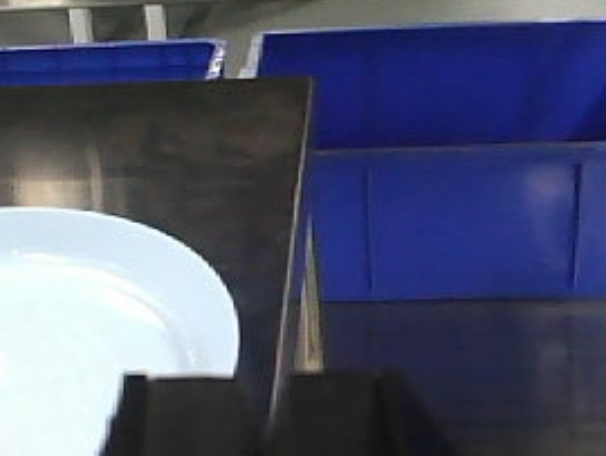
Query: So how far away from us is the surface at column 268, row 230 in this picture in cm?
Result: about 42.5 cm
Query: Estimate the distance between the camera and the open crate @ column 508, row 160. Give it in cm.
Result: about 105.1 cm
